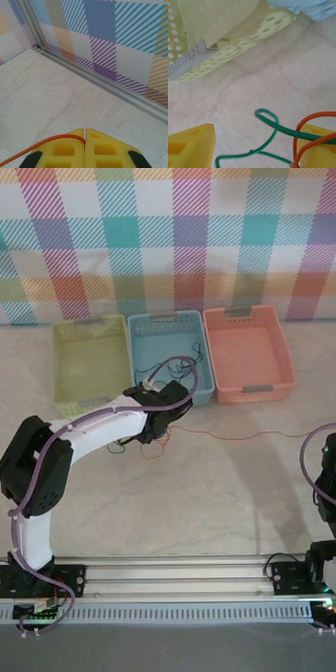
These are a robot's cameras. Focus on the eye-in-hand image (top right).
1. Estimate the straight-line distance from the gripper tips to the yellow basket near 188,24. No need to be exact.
Approximately 248 mm
